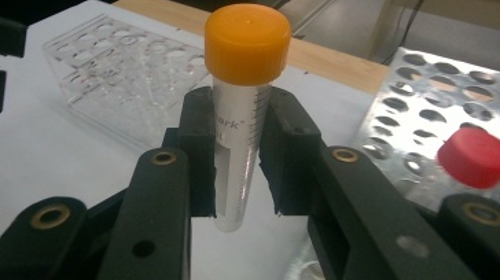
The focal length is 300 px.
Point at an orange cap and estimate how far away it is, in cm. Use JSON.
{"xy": [245, 80], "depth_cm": 6.4}
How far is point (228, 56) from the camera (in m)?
0.06
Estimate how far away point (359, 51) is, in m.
1.67
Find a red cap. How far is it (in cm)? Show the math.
Pixel: (473, 157)
Edges: (459, 182), (490, 134)
Span in the image = √((490 - 459)² + (182 - 134)²) = 57 px
Physical span ≈ 2.1 cm
Distance from the camera = focal length · physical span / span in the image = 300 · 2.1 / 57 = 11.1 cm
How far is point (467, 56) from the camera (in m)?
1.61
